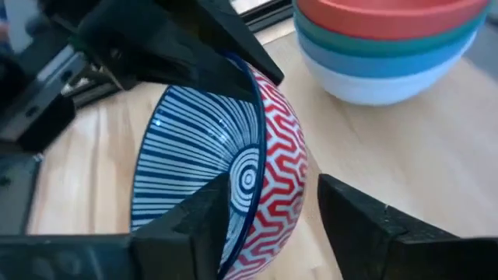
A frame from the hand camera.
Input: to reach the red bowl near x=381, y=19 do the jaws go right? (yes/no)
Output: Yes
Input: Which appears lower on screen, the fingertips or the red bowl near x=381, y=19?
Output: The fingertips
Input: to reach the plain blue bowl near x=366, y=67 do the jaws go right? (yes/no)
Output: Yes
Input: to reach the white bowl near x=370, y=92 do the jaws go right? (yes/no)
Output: Yes
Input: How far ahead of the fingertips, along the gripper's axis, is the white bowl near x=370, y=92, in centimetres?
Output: 12.9 centimetres
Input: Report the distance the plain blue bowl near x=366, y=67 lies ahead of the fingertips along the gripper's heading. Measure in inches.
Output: 4.5 inches
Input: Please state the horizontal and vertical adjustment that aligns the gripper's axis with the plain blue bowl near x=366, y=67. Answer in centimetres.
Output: Right by 8.2 centimetres, up by 4.1 centimetres
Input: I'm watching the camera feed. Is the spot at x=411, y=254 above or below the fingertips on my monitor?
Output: Below
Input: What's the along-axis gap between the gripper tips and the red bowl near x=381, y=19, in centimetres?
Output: 9.3 centimetres
